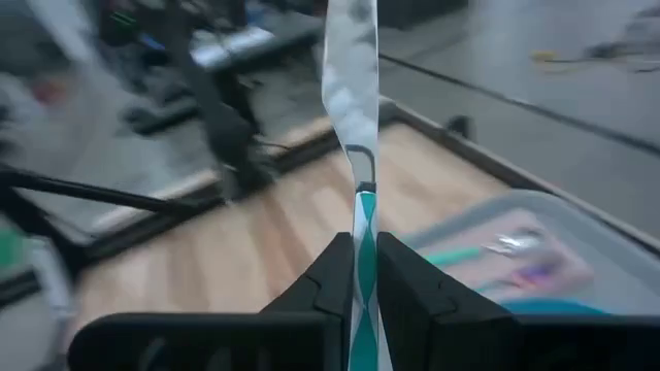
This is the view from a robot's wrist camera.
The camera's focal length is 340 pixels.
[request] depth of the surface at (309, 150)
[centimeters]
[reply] About 75.1 cm.
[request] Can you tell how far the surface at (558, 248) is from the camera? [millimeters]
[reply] About 419 mm from the camera.
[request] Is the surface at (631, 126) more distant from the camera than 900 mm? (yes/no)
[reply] Yes.
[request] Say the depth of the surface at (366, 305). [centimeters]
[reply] It's 9.3 cm away.
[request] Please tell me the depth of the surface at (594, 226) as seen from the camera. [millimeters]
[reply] Its depth is about 405 mm.
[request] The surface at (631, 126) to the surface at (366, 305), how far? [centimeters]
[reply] Estimated: 240.0 cm.
